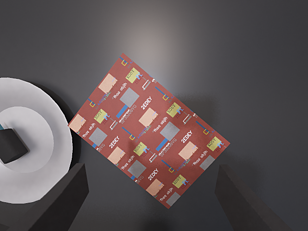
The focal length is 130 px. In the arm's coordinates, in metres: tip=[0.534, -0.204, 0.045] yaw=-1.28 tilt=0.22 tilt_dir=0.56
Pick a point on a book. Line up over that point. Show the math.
Book: pixel (147, 132)
Where the gripper would land: (156, 142)
Error right in the image ≈ -0.012 m
Error up in the image ≈ 0.013 m
Image right, in the arm's axes = (cos(yaw), sin(yaw)) = (cos(-1.28), sin(-1.28)) = (0.287, -0.958)
Image up, in the arm's axes = (-sin(yaw), cos(yaw)) = (0.958, 0.287)
Move = error right × image right + error up × image up = -0.012 × (0.287, -0.958) + 0.013 × (0.958, 0.287) = (0.009, 0.015) m
New position = tip + move = (0.534, -0.204) + (0.009, 0.015) = (0.543, -0.189) m
Distance to move = √(0.009² + 0.015²) = 0.017 m
Lined up to begin with (within 0.02 m)? 0.017 < 0.02, so yes
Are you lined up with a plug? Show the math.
Plug: pixel (10, 145)
Where the gripper would land: (156, 142)
Error right in the image ≈ -0.205 m
Error up in the image ≈ -0.013 m
Image right, in the arm's axes = (cos(yaw), sin(yaw)) = (cos(-1.28), sin(-1.28)) = (0.287, -0.958)
Image up, in the arm's axes = (-sin(yaw), cos(yaw)) = (0.958, 0.287)
Move = error right × image right + error up × image up = -0.205 × (0.287, -0.958) + (-0.013) × (0.958, 0.287) = (-0.071, 0.193) m
New position = tip + move = (0.534, -0.204) + (-0.071, 0.193) = (0.463, -0.011) m
Distance to move = √((-0.071)² + 0.193²) = 0.206 m
Lined up (within 0.02 m)? 0.206 ≥ 0.02, so no
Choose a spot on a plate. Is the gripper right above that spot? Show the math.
Plate: pixel (38, 139)
Where the gripper would land: (156, 142)
Error right in the image ≈ -0.182 m
Error up in the image ≈ -0.007 m (measured in the arm's xy plane; from this camera angle, the point appears above the landing spot)
Image right, in the arm's axes = (cos(yaw), sin(yaw)) = (cos(-1.28), sin(-1.28)) = (0.287, -0.958)
Image up, in the arm's axes = (-sin(yaw), cos(yaw)) = (0.958, 0.287)
Move = error right × image right + error up × image up = -0.182 × (0.287, -0.958) + (-0.007) × (0.958, 0.287) = (-0.059, 0.172) m
New position = tip + move = (0.534, -0.204) + (-0.059, 0.172) = (0.475, -0.032) m
Distance to move = √((-0.059)² + 0.172²) = 0.182 m
Lined up (within 0.02 m)? 0.182 ≥ 0.02, so no
